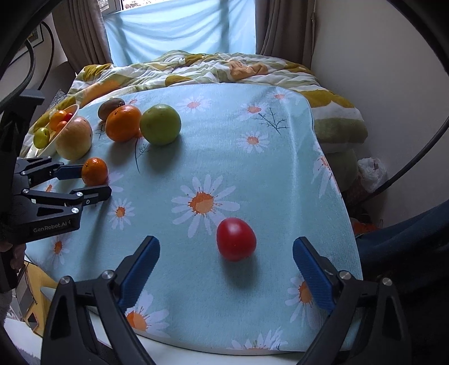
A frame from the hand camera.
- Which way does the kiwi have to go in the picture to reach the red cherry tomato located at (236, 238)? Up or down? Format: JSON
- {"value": "down"}
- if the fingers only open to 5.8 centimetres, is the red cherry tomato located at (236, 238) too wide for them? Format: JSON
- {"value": false}
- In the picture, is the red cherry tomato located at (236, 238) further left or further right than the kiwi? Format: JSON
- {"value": "right"}
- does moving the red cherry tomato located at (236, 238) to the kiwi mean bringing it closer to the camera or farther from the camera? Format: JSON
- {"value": "farther"}
